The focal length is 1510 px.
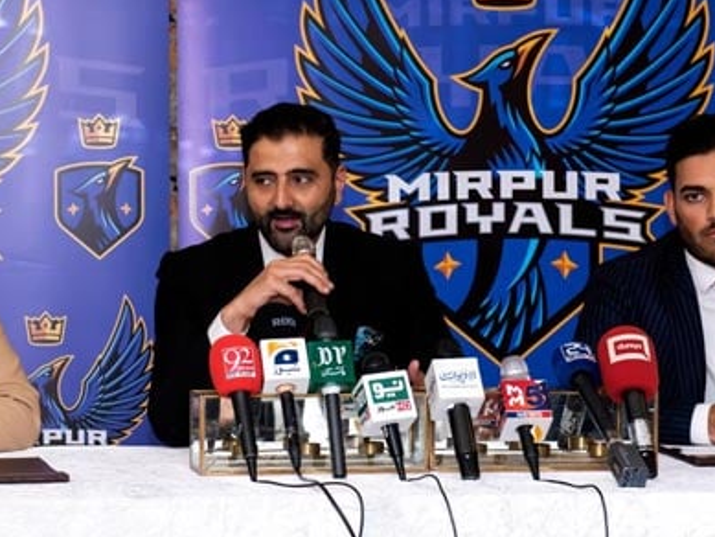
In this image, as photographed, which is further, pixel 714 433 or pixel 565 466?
pixel 714 433

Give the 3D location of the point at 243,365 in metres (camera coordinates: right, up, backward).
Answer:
(-0.19, -0.16, -2.46)

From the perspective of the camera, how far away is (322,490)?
7.71ft

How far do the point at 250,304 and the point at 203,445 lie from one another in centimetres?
68

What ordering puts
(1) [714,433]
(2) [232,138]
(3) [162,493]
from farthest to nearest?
(2) [232,138], (1) [714,433], (3) [162,493]

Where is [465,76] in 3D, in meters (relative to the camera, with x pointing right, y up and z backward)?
(0.32, 0.57, -4.45)

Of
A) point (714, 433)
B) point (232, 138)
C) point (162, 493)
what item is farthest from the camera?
point (232, 138)

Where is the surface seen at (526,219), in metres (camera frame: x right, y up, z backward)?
(0.50, 0.14, -4.46)

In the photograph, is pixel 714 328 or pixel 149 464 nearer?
pixel 149 464

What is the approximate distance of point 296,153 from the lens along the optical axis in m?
3.73

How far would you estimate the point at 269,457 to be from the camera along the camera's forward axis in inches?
100

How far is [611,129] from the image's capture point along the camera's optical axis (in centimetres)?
449

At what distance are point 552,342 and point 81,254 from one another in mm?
1401

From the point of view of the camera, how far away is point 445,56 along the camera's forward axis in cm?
445

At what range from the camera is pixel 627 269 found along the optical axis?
3.72 metres

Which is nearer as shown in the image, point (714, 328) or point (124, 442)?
point (714, 328)

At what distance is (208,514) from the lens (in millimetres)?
2275

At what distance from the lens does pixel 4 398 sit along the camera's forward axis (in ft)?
10.7

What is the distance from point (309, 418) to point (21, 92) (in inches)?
81.0

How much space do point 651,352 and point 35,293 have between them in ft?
7.20

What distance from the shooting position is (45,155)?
14.0 feet

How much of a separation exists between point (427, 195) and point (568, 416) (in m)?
1.85

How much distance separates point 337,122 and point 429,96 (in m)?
0.29
